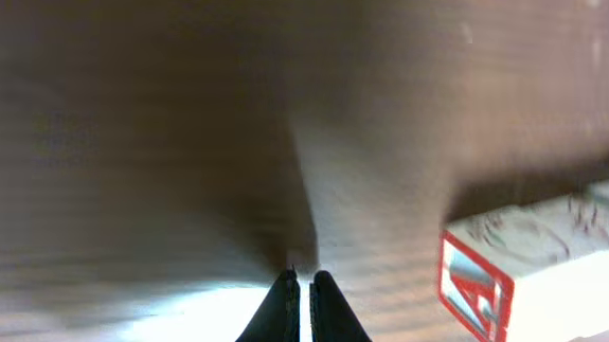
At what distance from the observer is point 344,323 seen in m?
0.064

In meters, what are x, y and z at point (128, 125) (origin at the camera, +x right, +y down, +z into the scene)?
(-0.037, -0.009, 0.071)

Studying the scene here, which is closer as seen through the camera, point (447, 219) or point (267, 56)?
point (267, 56)

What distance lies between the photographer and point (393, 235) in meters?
0.103

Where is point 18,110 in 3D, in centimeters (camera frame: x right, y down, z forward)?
(-5.4, -1.1, 6.4)

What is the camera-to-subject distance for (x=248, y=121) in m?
0.078

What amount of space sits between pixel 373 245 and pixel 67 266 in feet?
0.256

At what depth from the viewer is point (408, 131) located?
9.2 centimetres

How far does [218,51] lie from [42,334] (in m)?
0.078

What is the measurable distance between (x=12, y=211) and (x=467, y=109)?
112mm

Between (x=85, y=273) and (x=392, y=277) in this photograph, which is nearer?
(x=85, y=273)

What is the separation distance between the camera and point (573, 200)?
0.377 feet

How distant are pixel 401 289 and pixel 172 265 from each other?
72 millimetres

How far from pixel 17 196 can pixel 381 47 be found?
0.280 ft

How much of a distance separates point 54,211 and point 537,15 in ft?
0.421

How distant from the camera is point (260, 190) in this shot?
85 millimetres

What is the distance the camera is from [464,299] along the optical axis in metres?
0.103

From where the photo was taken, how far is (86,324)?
0.274 feet

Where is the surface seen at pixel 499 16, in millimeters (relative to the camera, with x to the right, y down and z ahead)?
(51, -40, 88)

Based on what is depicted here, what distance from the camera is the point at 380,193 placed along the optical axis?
0.317 feet

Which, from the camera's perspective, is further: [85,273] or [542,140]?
[542,140]
